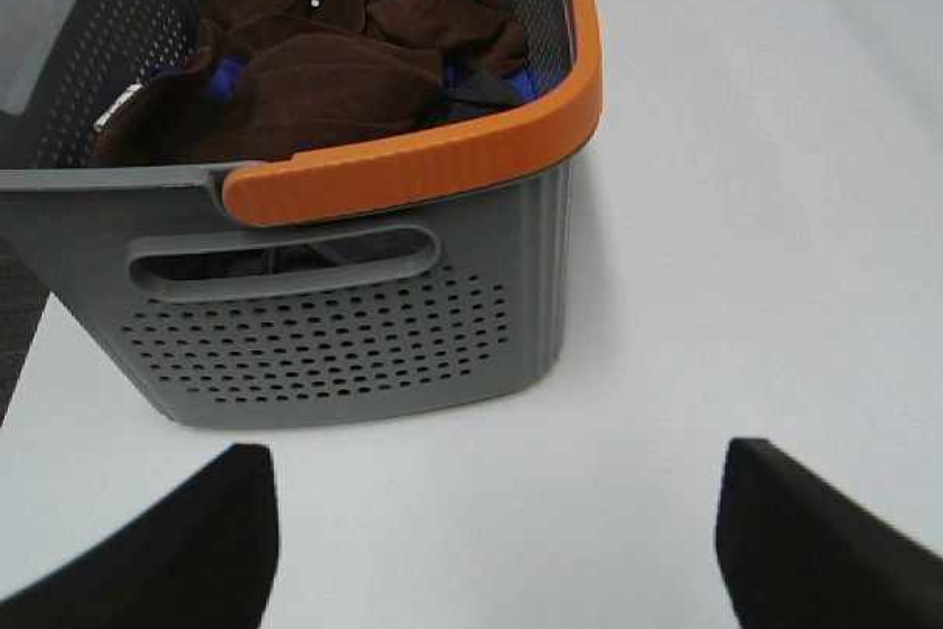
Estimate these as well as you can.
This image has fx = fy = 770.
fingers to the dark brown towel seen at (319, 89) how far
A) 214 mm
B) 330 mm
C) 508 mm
B) 330 mm
